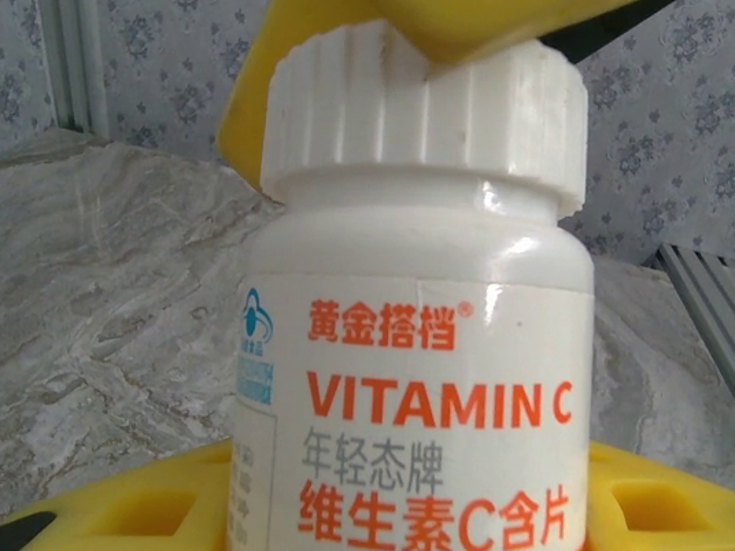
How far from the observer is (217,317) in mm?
408

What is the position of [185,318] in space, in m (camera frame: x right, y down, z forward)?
(-0.133, 0.032, 0.401)

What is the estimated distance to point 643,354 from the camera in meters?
0.461

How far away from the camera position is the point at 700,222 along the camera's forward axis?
62.1cm

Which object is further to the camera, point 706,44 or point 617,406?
point 706,44

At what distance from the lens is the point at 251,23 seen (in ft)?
1.889

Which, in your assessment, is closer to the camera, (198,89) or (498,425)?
(498,425)

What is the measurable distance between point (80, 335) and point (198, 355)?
3.13 inches

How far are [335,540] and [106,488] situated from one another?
3.8cm

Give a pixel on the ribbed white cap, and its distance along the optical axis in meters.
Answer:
[424, 115], 0.053 meters

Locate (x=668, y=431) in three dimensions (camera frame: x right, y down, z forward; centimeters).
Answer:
(22.5, 11.6, 39.3)

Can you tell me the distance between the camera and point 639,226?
638 millimetres

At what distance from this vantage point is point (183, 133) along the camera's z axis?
0.665 metres

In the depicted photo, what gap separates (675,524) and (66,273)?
0.441 metres

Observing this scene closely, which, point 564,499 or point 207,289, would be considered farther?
point 207,289

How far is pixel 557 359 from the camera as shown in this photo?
54 mm

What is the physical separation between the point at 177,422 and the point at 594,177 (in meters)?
0.513

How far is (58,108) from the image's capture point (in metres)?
0.635
